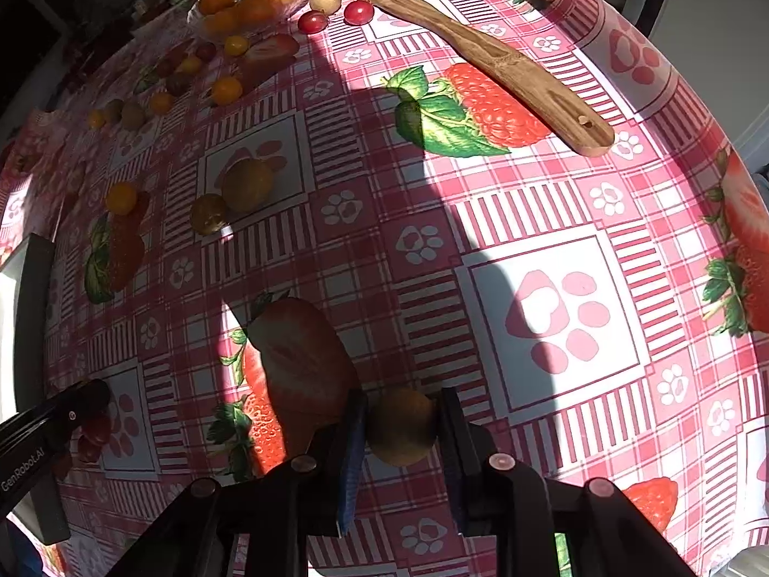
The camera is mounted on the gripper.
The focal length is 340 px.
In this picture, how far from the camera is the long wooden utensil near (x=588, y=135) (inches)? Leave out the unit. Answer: 5.2
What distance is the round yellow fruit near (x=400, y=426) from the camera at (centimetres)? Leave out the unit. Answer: 10.3
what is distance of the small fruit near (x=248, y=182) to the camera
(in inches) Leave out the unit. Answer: 5.3
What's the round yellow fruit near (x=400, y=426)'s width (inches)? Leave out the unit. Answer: 0.9
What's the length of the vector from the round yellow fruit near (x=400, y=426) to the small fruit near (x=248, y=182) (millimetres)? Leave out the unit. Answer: 123
